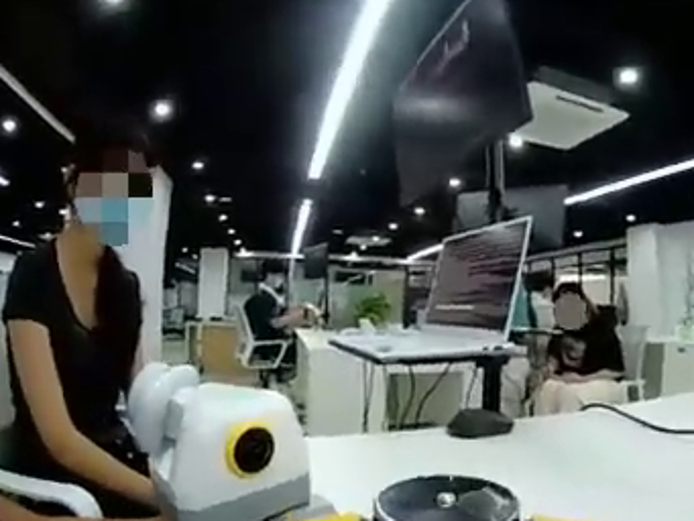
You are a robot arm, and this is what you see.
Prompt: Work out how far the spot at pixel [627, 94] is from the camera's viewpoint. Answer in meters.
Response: Roughly 2.870 meters

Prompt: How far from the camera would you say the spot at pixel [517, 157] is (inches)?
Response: Roughly 176.8 inches

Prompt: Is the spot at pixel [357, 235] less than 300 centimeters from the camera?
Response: No

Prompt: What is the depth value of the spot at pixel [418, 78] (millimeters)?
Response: Roughly 1028 millimeters

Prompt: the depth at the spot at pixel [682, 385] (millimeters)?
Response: Roughly 2470 millimeters

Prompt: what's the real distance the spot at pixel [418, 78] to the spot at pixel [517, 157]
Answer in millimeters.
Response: Roughly 3927 millimeters

